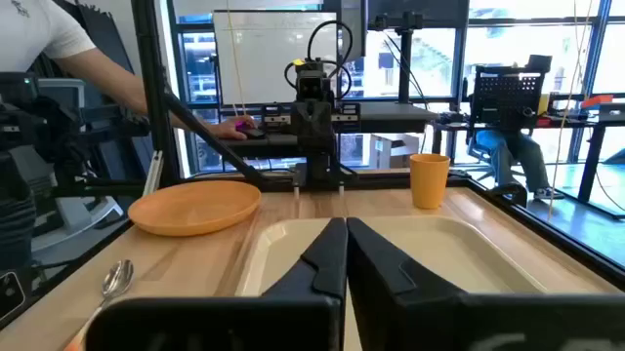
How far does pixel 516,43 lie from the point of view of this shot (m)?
Around 3.484 m.
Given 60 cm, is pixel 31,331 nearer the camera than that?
yes
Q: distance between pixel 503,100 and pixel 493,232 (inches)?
About 92.6 in, straight-line.
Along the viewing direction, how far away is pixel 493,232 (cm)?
54.7 cm from the camera.
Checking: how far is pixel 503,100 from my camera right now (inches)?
Close to 97.3 in.
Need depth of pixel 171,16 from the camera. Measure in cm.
Its depth is about 325.1 cm.
